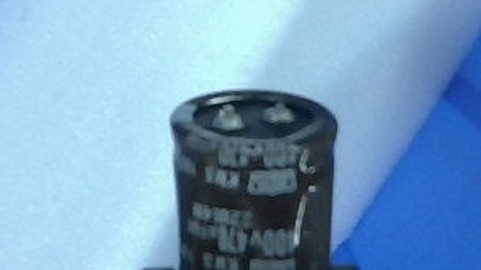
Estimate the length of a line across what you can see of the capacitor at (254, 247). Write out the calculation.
Real size: about 2.8 cm
Edge pixels: (179, 249), (329, 247)
Size in the image = sqrt((329 - 179)^2 + (249 - 247)^2) = 150 px
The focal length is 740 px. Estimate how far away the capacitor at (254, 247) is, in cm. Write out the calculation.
Distance = focal length * real size / size in the image = 740 * 2.8 / 150 = 13.8 cm
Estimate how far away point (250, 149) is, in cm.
12.8
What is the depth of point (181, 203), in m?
0.138
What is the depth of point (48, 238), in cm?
31.4
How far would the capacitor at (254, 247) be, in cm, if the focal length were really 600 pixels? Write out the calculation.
Distance = focal length * real size / size in the image = 600 * 2.8 / 150 = 11.2 cm
